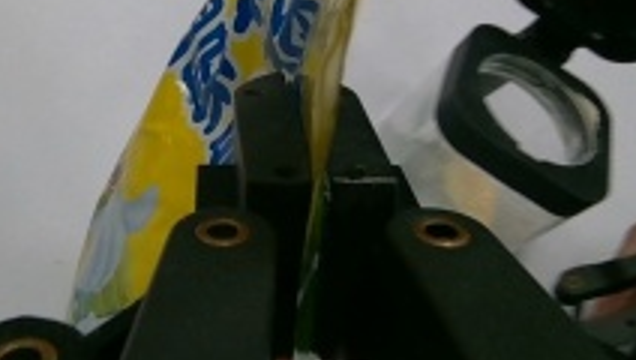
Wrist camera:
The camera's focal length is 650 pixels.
Q1. How far back is pixel (583, 220) relative to pixel (127, 25), as seen by the camera?
A1. 8.8 centimetres

Q2. How far back is pixel (442, 142) relative to pixel (394, 241), as seen by the camera?
A2. 19.3 centimetres

Q3. How far back is pixel (607, 319) relative to pixel (370, 256), as seen by the camera?
A3. 17.0 centimetres

Q4. Give me the depth of pixel (1, 115).
A4. 25.3 centimetres

